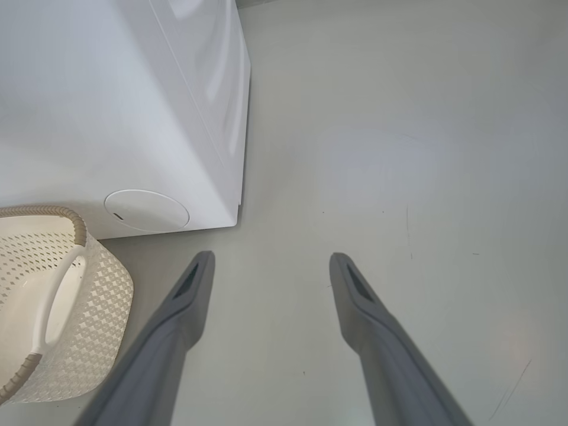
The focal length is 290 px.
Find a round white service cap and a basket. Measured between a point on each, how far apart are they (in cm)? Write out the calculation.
Round white service cap: pixel (146, 210), depth ≈ 38.6 cm
Basket: pixel (2, 215), depth ≈ 37.7 cm
Gap in the image plane ≈ 19.3 cm
Depth gap = 38.6 - 37.7 = 0.9 cm
Straight-line distance = √(gap in the image plane² + depth gap²) = √(19.3² + 0.9²) = 19.3 cm
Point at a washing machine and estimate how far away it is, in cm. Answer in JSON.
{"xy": [91, 118], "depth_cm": 25.5}
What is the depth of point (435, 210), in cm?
38.1
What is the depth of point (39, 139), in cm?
27.6
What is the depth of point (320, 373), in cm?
31.5
